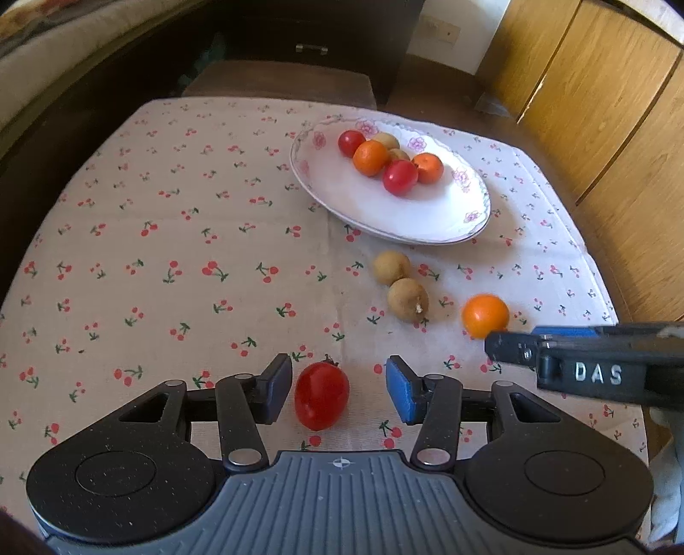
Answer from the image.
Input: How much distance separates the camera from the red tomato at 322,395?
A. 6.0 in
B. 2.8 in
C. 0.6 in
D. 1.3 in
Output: A
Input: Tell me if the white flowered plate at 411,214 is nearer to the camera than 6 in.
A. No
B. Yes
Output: A
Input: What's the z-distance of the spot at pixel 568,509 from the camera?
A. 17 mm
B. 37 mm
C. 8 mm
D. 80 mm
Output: B
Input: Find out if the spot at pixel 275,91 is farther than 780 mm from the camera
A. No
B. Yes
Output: A
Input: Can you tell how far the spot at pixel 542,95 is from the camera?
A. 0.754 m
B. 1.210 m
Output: A
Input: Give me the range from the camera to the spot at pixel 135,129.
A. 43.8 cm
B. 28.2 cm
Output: B
